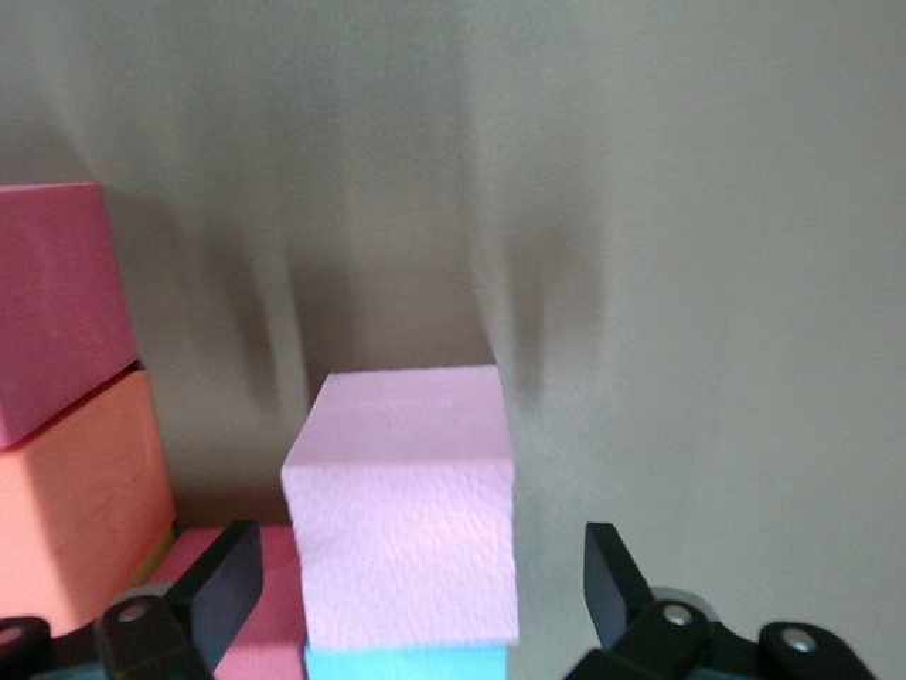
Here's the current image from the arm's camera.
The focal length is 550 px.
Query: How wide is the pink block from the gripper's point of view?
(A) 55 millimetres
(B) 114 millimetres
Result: A
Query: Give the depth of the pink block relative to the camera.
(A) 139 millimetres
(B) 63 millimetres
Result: A
